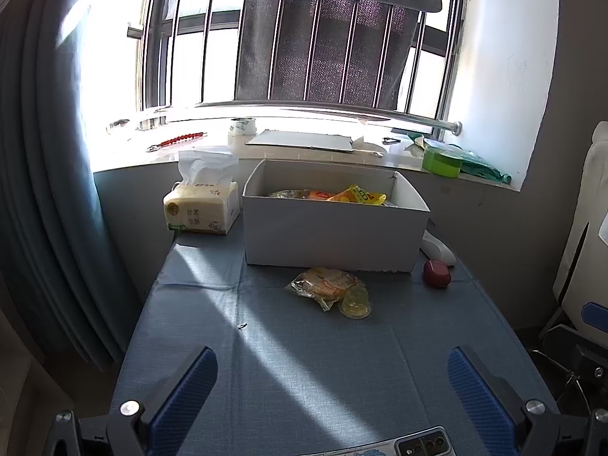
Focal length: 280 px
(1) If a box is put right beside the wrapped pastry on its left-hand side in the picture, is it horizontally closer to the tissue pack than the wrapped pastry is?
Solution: yes
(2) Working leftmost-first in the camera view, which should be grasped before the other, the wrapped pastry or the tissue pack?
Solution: the tissue pack
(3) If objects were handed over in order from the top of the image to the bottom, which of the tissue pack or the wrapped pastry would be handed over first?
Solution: the tissue pack
